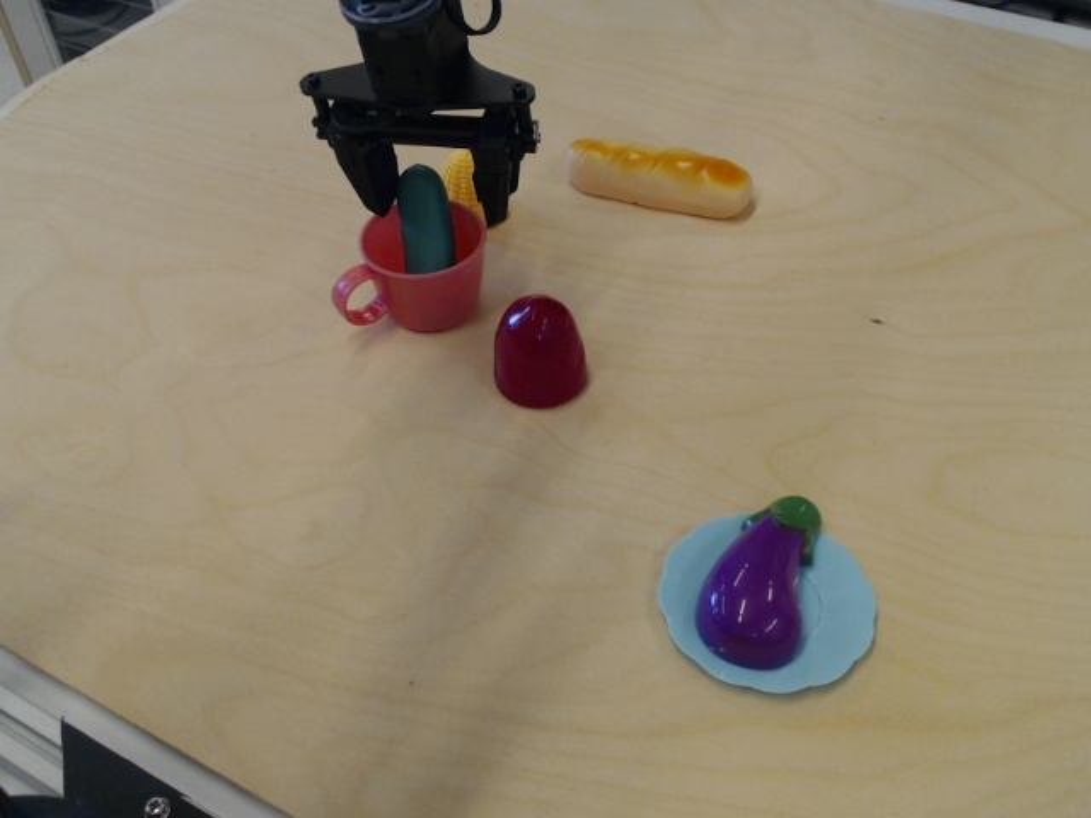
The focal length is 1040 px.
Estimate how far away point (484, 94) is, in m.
0.428
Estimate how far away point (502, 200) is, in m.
0.461
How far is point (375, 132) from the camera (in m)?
0.455
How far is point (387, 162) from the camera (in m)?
0.486
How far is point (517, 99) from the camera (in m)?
0.425
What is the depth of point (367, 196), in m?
0.480
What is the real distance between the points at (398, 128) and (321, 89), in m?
0.036
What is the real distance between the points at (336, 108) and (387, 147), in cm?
3.9
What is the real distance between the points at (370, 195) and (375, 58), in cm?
7.9
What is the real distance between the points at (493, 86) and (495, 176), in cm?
3.8
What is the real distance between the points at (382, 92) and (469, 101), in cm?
3.6
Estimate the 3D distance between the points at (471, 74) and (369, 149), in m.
0.059
